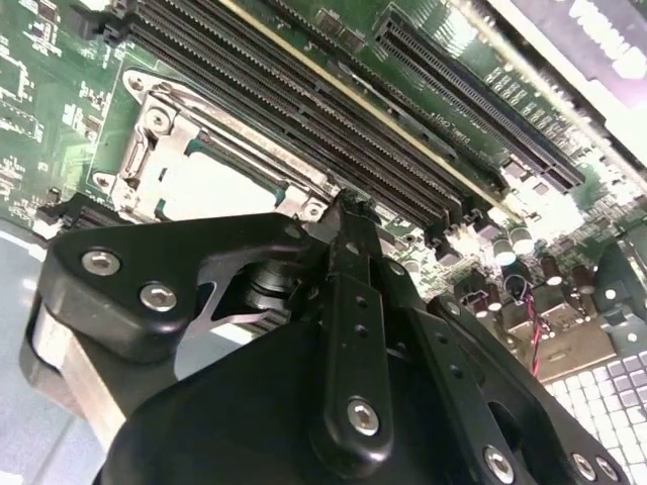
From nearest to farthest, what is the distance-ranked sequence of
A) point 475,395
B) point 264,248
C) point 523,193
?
point 475,395 → point 264,248 → point 523,193

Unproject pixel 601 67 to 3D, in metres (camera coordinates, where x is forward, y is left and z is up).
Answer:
(0.059, -0.041, 0.026)

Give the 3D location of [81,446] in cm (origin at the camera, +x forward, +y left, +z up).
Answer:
(17.4, 10.6, -9.0)

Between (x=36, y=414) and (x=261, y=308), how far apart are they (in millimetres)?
137

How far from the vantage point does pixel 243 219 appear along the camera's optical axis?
0.103 meters

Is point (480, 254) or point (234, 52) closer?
point (234, 52)

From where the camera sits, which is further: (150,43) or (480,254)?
(480,254)

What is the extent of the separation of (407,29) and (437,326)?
8.3 cm

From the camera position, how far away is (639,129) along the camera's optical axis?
0.064 m

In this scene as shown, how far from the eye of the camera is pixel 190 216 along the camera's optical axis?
0.177 meters

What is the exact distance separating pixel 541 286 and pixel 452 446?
0.144 metres

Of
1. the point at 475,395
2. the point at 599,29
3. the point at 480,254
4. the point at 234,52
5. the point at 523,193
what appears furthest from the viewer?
the point at 480,254

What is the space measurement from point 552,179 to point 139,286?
5.31 inches

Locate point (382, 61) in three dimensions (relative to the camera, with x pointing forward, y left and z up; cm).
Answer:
(12.8, -2.0, 5.8)

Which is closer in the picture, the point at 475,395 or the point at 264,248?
the point at 475,395

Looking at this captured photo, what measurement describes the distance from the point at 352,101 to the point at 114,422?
0.373 ft

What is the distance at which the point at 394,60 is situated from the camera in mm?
128

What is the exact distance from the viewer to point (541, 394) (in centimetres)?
9.1

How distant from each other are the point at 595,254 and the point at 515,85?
9.2 cm

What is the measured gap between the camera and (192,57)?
5.25 inches

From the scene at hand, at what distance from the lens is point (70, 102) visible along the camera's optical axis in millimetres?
153

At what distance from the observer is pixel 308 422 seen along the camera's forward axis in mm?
64

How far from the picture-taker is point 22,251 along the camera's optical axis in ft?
0.672
